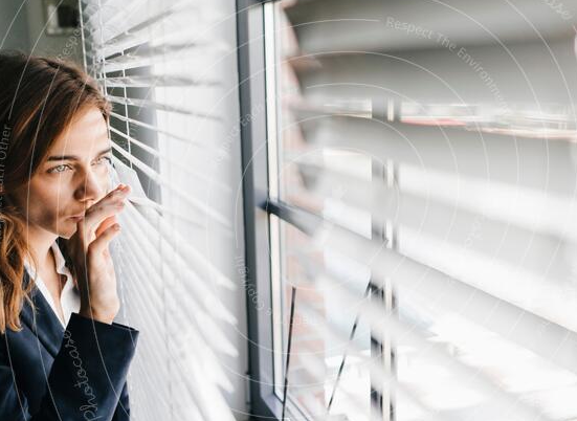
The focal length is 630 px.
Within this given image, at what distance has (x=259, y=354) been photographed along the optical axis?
0.57 m

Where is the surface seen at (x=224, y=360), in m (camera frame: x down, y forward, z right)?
(0.14, 0.57, -0.06)

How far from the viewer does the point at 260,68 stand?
548mm

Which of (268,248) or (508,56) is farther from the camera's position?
(268,248)

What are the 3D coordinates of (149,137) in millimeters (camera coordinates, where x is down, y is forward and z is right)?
(-61, 549, -117)

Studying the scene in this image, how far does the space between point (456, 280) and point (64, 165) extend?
0.33 metres

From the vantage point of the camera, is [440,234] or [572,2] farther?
[440,234]

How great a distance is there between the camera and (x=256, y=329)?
22.4 inches

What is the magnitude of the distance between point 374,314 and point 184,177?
0.68 ft

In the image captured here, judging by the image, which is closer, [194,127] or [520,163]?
[520,163]

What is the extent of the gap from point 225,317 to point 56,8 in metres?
0.29

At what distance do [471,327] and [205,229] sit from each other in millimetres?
242

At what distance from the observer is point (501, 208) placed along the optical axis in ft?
1.59

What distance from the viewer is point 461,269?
508 millimetres

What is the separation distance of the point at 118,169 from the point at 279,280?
0.55ft

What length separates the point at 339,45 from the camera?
1.73 feet

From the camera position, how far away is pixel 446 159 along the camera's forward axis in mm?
502

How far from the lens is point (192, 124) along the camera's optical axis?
1.83 feet

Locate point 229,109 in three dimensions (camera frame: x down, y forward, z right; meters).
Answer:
(-0.09, 0.55, -0.05)

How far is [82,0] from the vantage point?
0.54 metres

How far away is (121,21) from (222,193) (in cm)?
17
